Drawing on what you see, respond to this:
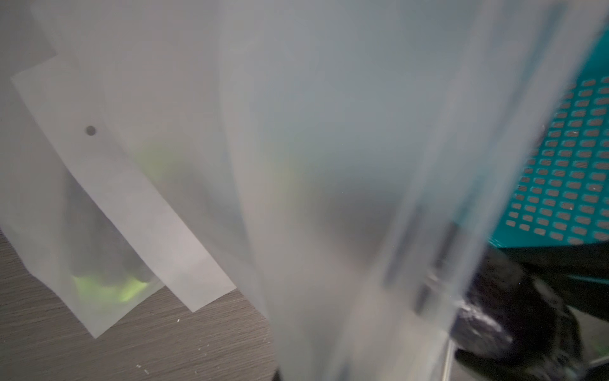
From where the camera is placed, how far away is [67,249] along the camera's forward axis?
21.4 cm

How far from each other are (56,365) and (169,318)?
0.128 meters

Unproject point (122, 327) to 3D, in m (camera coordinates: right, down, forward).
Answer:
(-0.215, 0.154, 0.242)

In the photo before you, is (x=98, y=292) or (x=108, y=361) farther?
(x=108, y=361)

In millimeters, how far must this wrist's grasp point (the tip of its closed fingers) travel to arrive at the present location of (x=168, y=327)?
250

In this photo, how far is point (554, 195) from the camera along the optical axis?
232 millimetres

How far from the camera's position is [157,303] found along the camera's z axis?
0.244 meters

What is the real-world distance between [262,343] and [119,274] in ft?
0.572

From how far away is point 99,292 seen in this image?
221 mm

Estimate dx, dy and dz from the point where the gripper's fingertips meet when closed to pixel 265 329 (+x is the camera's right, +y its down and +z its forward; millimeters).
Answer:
(-55, 117, 164)

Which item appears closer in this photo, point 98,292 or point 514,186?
point 98,292

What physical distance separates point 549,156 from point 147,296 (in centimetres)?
47.7

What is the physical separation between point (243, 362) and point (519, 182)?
1.310 feet

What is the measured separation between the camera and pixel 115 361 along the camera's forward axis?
0.245 m

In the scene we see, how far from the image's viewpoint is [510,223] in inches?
10.31

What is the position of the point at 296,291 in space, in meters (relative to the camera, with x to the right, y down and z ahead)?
(-0.014, 0.100, 0.210)

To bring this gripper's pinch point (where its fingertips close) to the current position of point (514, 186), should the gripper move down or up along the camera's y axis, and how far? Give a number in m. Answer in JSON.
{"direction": "up", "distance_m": 0.046}

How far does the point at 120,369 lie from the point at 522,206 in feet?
1.661

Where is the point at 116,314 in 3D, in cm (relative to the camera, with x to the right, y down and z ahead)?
(-20.5, 13.0, 22.4)

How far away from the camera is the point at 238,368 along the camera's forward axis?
10.26 inches

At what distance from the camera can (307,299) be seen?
0.682 ft

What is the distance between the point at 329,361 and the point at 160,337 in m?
0.287

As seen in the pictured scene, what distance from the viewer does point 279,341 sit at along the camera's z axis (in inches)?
10.06
